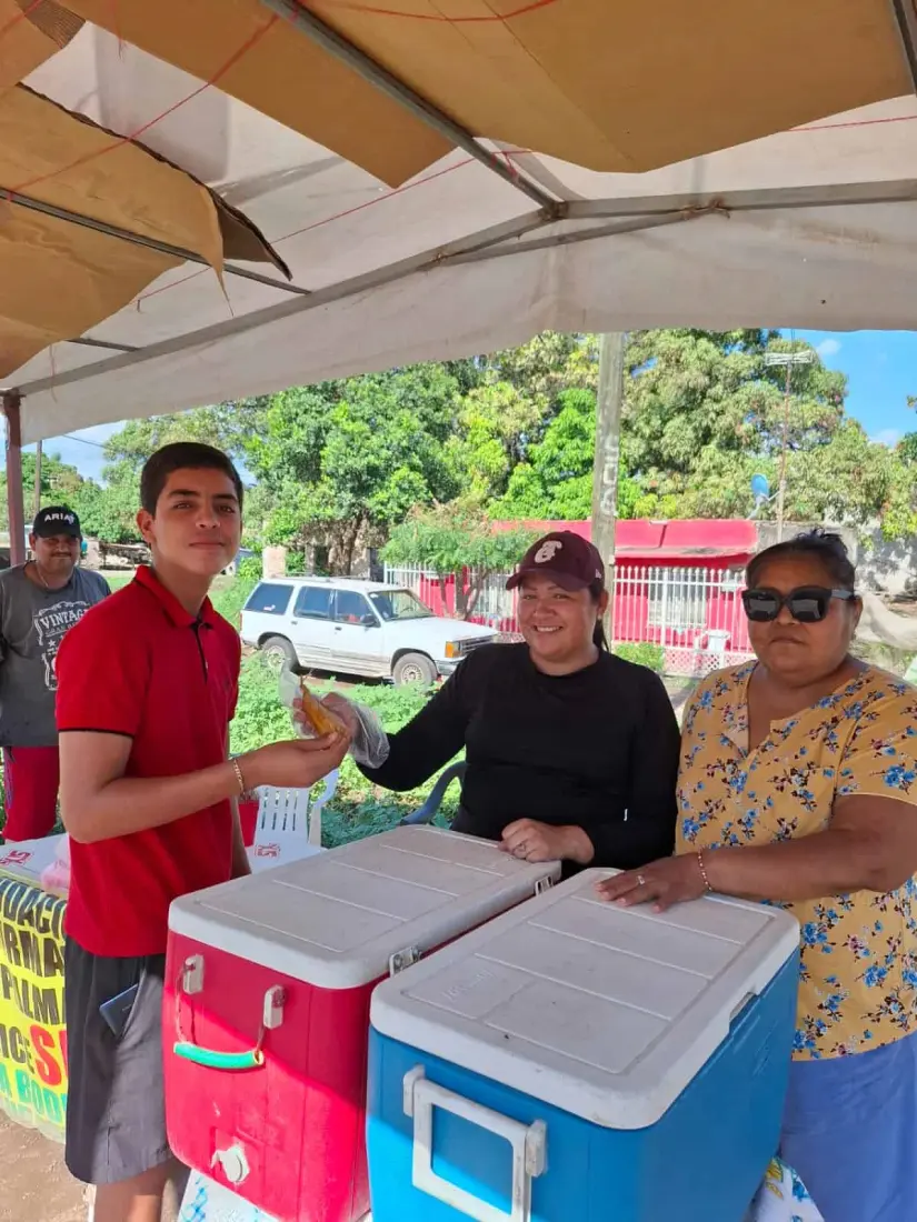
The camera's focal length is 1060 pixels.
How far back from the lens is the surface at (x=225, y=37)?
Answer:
147.9 cm
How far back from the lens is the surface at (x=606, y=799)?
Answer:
197.8 cm
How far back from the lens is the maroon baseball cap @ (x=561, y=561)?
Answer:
204.0 cm
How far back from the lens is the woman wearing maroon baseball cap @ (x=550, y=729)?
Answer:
200.9 cm
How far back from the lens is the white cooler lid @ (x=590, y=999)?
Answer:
124.2 cm
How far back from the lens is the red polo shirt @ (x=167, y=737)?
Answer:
166.6 cm
